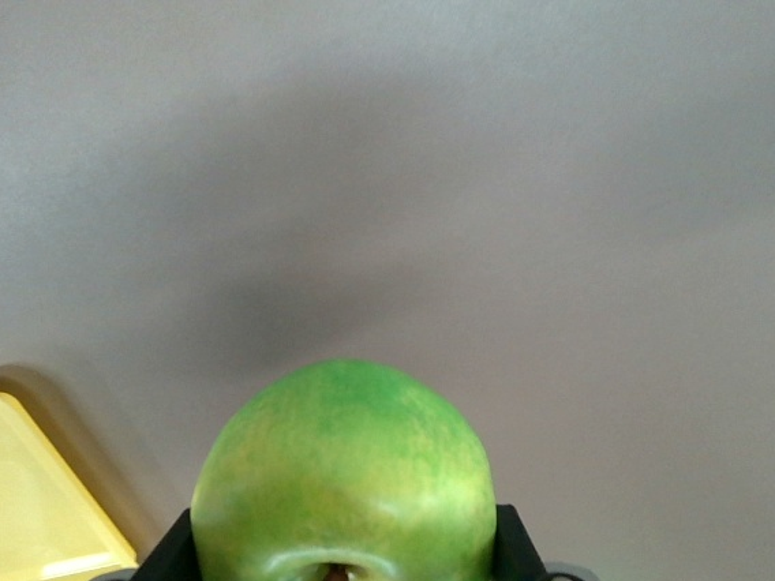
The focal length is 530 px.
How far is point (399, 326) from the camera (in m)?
0.40
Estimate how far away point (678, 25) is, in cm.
30.3
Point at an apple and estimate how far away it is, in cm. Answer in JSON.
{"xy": [344, 521], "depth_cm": 11.4}
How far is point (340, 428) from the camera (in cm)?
12.2
